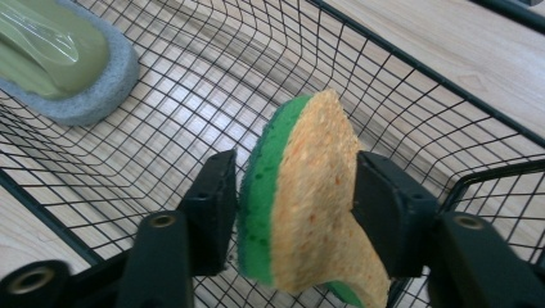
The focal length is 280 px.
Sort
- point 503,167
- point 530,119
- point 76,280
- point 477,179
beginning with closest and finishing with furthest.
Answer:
1. point 76,280
2. point 503,167
3. point 477,179
4. point 530,119

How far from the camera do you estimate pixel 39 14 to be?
170 mm

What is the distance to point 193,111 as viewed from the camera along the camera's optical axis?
0.659 ft

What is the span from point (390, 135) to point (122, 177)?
186 millimetres

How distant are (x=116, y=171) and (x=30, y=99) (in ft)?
0.234

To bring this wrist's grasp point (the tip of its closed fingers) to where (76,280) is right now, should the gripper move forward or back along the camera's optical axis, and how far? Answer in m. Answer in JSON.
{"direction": "back", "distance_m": 0.057}

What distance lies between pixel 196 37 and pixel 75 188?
13.9 cm

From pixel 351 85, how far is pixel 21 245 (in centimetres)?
25.0

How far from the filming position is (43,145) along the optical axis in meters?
0.198

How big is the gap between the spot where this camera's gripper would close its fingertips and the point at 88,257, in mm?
84

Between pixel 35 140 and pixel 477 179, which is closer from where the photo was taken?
pixel 477 179

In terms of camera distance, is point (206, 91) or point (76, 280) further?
point (206, 91)

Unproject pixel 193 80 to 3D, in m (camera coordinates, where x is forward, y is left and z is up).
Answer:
(0.207, 0.058, 0.055)

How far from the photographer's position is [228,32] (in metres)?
0.215

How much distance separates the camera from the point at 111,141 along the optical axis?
197mm

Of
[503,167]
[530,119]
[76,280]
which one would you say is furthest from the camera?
[530,119]

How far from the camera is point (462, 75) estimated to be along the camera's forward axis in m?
0.201

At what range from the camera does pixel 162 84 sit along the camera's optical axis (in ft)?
0.678

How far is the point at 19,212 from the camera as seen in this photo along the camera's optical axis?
18.9cm

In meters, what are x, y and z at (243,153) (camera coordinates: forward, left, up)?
(0.193, 0.020, 0.000)

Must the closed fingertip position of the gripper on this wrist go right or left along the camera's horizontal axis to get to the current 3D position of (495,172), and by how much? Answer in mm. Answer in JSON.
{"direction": "right", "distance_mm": 112}

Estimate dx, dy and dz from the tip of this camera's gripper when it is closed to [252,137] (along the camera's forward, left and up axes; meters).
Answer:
(0.083, 0.022, 0.018)

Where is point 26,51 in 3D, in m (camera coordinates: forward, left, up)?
(0.165, 0.146, 0.061)

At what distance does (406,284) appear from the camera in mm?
168

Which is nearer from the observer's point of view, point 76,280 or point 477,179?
point 76,280

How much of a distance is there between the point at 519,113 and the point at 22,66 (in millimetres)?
334

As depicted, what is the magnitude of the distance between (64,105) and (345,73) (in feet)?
0.628
